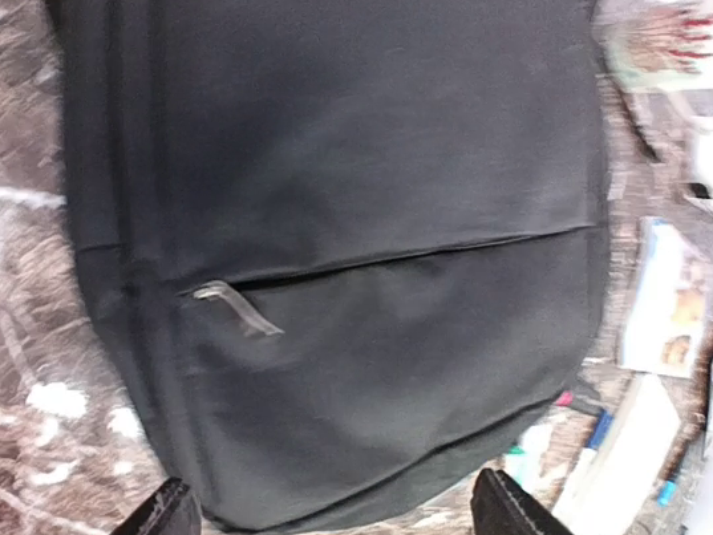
1. Find the bag and give the pixel.
(327, 205)
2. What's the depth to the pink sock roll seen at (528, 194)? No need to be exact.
I don't see any pink sock roll in this image.
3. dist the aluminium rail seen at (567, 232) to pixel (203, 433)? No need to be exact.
There isn't an aluminium rail in this view.
